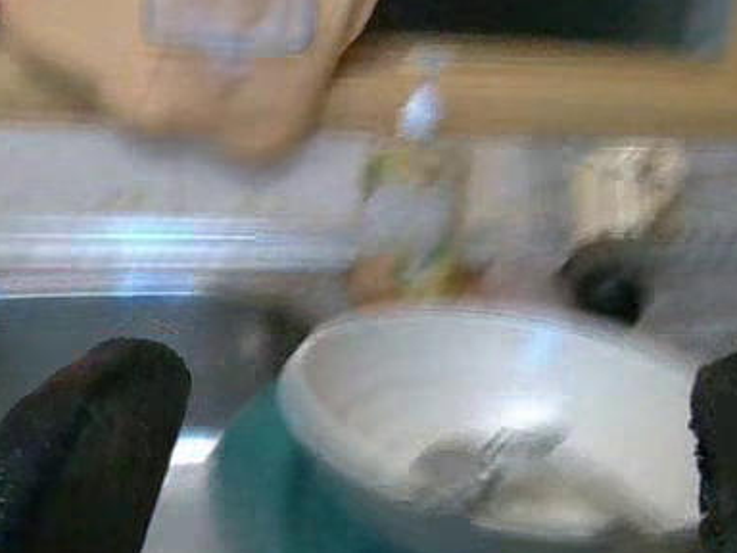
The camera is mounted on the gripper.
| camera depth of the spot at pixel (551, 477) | 12.0 inches |
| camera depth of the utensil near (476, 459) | 12.3 inches |
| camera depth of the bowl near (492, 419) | 12.8 inches |
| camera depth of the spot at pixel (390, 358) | 12.6 inches |
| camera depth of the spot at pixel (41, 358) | 22.9 inches |
